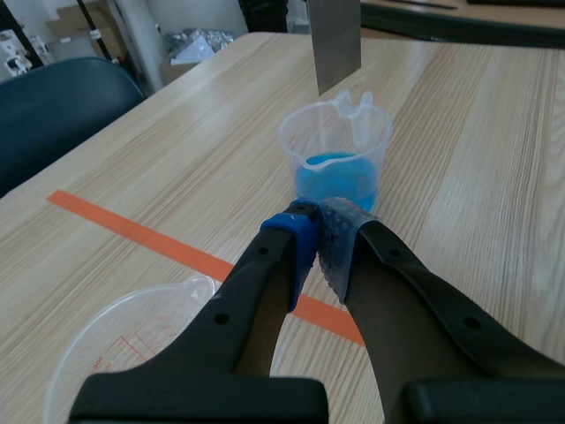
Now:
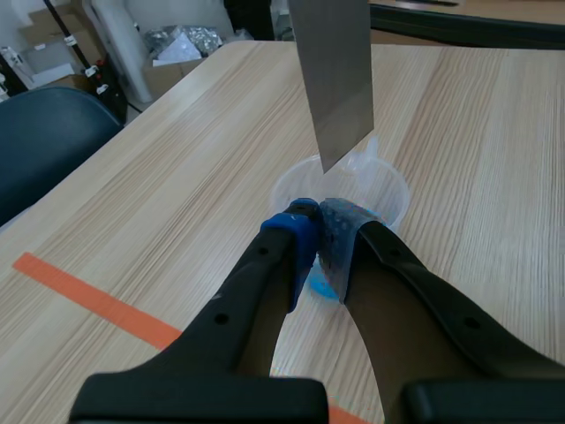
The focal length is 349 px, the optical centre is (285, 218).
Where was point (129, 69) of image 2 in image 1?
[147, 66]
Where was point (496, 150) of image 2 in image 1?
[478, 123]
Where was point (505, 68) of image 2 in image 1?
[494, 61]
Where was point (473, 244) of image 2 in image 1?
[450, 190]
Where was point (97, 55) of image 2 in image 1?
[118, 51]
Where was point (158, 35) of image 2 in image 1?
[178, 36]
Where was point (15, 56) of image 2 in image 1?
[42, 45]
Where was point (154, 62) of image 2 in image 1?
[172, 61]
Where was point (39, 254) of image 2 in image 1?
[70, 191]
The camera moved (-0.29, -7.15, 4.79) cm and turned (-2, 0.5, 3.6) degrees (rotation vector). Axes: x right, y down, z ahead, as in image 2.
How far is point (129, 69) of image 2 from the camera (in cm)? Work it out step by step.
Same point in image 1: (147, 66)
Lens distortion: small
Corrected for the turn = (147, 66) rotated by (2, -0.5, -3.6) degrees = (131, 60)
Disparity in y = 60 − 69 = -9 px, too small to triangulate
Depth ≈ 213.2 cm
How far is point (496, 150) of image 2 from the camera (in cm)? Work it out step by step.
Same point in image 1: (478, 123)
Lens distortion: small
Corrected for the turn = (478, 123) rotated by (2, -0.5, -3.6) degrees = (469, 98)
Disparity in y = 98 − 150 = -52 px
Pixels from centre = 98 − 218 = -120 px
Depth = (focal length × move down − pixels from centre × move ahead) ÷ disparity = (349 × (-7.15) − (-120) × 4.79) ÷ (-52) = (-2495.35 − (-574.8)) ÷ (-52) = -1920.55 ÷ (-52) = 36.9 cm
